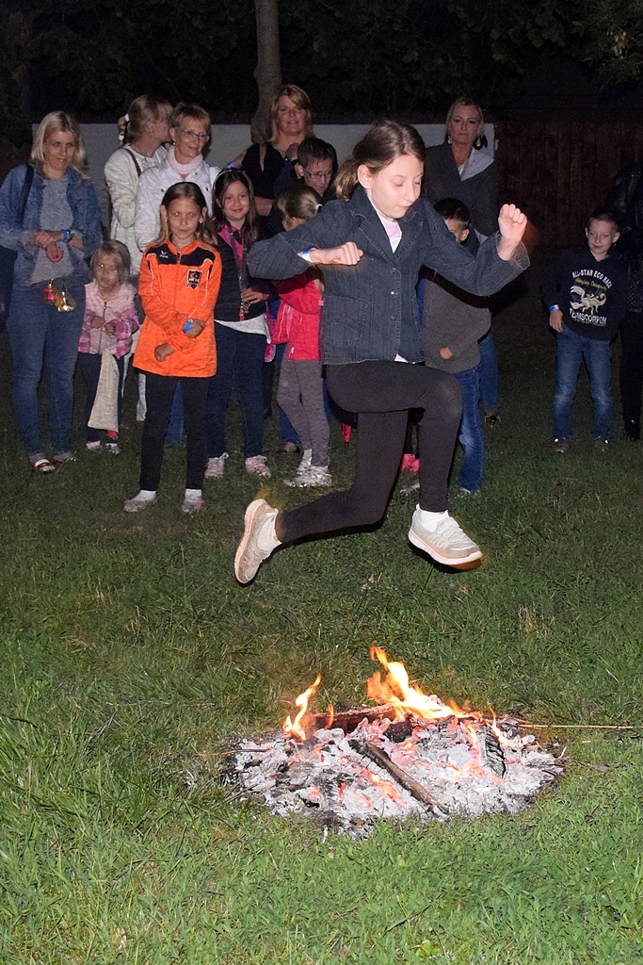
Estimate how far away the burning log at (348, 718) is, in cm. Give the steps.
Opposite edges: (313, 726), (395, 716)
Real size ≈ 32.7 cm
Apparent size = sqrt((395 - 313)^2 + (726 - 716)^2) = 83 px
Focal length ≈ 1230 px
Distance from the camera = focal length * real size / apparent size = 1230 * 32.7 / 83 = 484.6 cm
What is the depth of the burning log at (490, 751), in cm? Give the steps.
Opposite edges: (485, 724), (498, 777)
Real size ≈ 20.1 cm
Apparent size = sqrt((498 - 485)^2 + (777 - 724)^2) = 55 px
Distance from the camera = focal length * real size / apparent size = 1230 * 20.1 / 55 = 449.5 cm
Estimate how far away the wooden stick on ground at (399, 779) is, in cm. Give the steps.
Opposite edges: (352, 739), (448, 816)
Real size ≈ 44.6 cm
Apparent size = sqrt((448 - 352)^2 + (816 - 739)^2) = 123 px
Distance from the camera = focal length * real size / apparent size = 1230 * 44.6 / 123 = 446.0 cm
